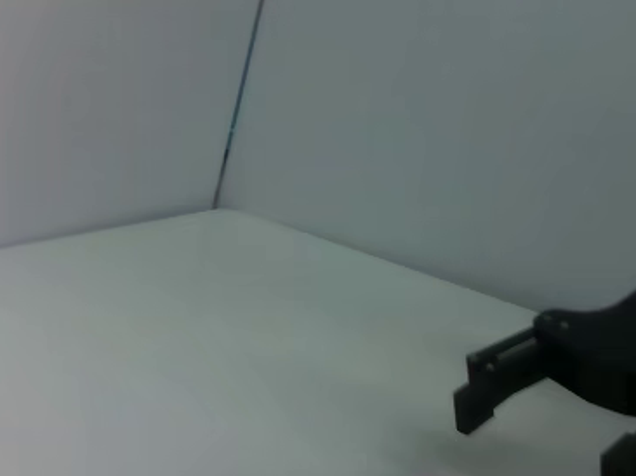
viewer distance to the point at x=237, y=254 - 0.830 m
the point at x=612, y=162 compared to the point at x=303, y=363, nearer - The point at x=303, y=363
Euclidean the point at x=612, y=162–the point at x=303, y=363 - 0.325 m
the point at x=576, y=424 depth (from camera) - 0.643 m
